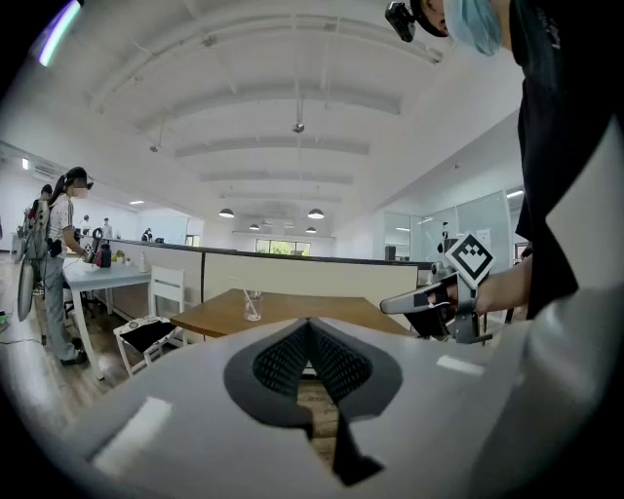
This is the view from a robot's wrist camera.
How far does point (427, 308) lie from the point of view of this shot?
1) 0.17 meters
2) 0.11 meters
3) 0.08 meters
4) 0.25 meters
1

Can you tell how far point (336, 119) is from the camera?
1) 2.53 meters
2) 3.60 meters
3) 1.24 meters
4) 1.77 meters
1

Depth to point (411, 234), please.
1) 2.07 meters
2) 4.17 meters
2

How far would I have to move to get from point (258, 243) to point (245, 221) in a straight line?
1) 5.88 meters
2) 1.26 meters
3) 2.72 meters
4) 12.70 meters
2

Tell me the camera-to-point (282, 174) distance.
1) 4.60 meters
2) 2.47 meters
1

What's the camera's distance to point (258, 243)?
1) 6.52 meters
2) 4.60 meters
1

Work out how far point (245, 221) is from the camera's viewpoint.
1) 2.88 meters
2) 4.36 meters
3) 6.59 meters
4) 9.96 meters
3

